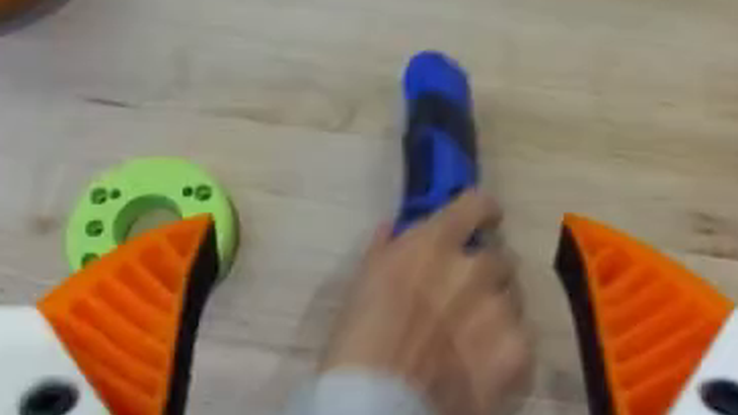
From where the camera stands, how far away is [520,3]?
0.459 m

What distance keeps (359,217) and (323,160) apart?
4.1 cm

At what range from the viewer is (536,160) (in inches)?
17.88

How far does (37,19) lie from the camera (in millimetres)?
440

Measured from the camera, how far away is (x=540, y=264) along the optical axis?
1.480 ft

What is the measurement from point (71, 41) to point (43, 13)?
0.96 inches

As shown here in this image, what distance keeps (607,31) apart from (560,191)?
0.346ft

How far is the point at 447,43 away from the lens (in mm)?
455

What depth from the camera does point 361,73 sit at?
450mm

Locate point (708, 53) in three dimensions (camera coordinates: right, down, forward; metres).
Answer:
(0.214, -0.097, 0.465)

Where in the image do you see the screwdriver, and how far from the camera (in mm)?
(436, 142), 368 mm

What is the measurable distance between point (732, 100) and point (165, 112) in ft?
1.151

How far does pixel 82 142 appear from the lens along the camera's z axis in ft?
1.435

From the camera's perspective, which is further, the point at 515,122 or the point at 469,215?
the point at 515,122

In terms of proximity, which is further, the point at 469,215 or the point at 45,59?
the point at 45,59

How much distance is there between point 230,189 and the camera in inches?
17.34

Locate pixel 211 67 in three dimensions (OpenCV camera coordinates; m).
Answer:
(-0.094, -0.084, 0.445)
